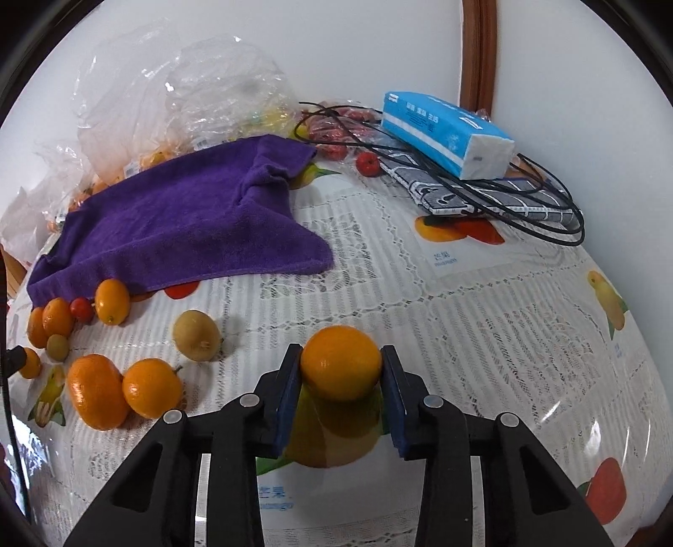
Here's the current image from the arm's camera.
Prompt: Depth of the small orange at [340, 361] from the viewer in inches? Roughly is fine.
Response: 4 inches

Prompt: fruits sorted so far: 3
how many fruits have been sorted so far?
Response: 3 fruits

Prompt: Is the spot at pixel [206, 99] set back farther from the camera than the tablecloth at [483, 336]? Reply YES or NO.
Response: YES

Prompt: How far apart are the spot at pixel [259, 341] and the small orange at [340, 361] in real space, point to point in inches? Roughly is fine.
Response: 2 inches

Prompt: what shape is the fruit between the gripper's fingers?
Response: it's round, like a ball.

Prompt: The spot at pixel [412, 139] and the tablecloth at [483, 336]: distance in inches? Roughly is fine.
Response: 10 inches

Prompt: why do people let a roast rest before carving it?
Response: resting helps the meat hold onto its juices when it's cut.

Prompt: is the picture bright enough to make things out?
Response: yes, the scene is well lit and things are easy to make out.

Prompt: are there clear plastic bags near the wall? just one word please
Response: yes

